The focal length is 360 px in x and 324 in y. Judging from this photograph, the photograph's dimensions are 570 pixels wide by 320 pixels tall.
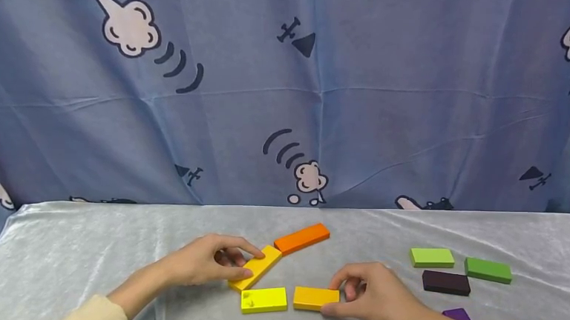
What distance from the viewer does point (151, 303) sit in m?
0.479

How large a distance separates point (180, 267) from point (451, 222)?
45.5cm

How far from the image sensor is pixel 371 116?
1.826 ft

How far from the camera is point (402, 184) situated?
61.3cm

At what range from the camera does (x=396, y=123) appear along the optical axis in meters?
0.561

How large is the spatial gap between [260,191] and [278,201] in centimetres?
4.1

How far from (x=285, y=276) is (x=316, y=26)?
0.390 m

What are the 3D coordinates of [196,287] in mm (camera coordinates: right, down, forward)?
(-125, 201, 496)

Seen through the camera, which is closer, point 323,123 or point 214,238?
point 214,238

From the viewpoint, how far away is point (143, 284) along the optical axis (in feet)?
1.290

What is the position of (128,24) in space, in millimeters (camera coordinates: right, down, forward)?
(-204, -196, 487)

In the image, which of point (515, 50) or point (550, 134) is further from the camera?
point (550, 134)

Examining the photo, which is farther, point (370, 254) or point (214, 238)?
point (370, 254)

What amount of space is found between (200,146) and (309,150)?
0.181m

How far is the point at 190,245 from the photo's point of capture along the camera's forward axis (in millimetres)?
471

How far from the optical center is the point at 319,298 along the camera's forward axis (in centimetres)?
46.8

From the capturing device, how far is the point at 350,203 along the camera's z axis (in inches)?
24.82

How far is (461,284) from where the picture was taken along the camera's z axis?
1.562 ft

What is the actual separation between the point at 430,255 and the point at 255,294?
271 millimetres

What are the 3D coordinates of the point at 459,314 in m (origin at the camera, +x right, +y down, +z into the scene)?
(0.230, 0.226, 0.445)

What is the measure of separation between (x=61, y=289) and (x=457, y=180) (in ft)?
2.112

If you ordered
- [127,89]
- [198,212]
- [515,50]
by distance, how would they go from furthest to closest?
[198,212] > [127,89] > [515,50]

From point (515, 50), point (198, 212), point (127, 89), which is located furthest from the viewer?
point (198, 212)
